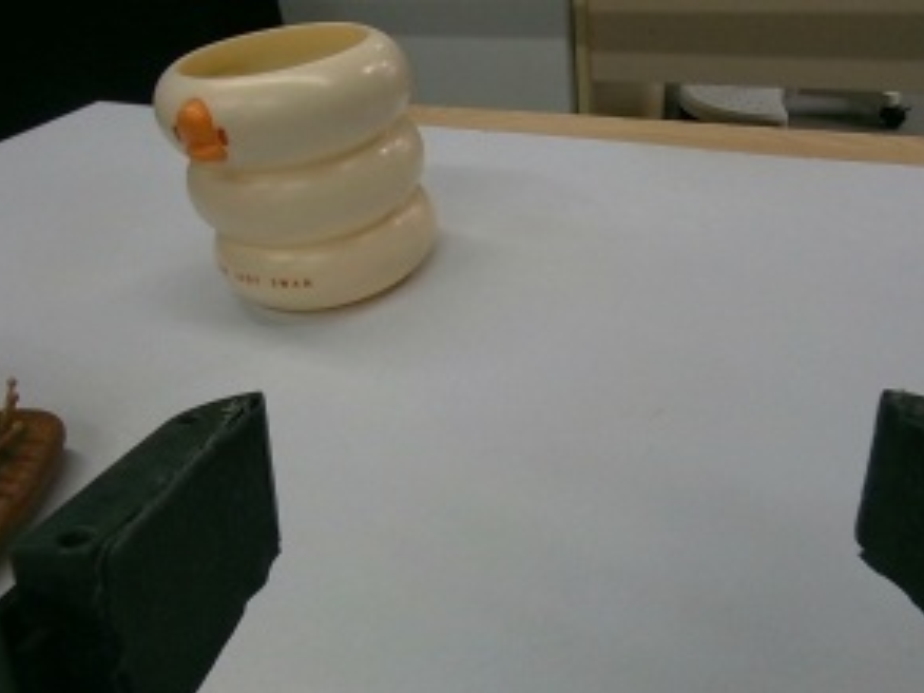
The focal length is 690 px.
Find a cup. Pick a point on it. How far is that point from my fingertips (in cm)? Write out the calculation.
Where the fingertips would meet: pixel (562, 419), depth ≈ 11.2 cm
Cup: pixel (299, 156), depth ≈ 25.8 cm
Forward = object depth - fingertip depth = 25.8 - 11.2 = 14.6 cm
Right of the fingertips ≈ -8.7 cm
Down from the fingertips ≈ -9.0 cm
Distance = √(forward² + right² + down²) = √(14.6² + (-8.7)² + (-9.0)²) = 19.2 cm
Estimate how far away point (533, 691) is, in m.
0.16
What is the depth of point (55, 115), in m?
1.30
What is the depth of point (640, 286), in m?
0.29
